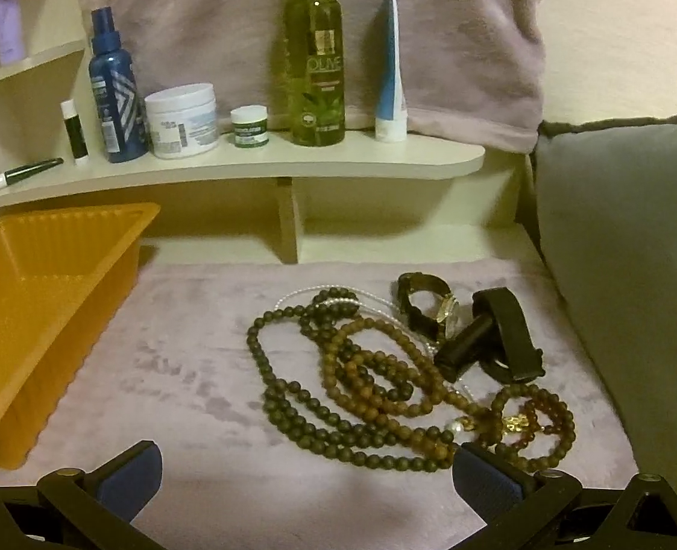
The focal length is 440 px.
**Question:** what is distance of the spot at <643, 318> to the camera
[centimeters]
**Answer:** Roughly 24.2cm.

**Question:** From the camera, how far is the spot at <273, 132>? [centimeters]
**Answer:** Roughly 41.4cm.

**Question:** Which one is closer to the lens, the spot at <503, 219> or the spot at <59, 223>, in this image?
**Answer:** The spot at <59, 223>.

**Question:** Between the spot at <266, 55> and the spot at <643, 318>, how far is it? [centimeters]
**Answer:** Roughly 36.7cm.

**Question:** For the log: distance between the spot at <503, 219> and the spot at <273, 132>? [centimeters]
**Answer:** Roughly 25.3cm.

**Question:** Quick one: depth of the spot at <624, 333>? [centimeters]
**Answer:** Roughly 25.9cm.

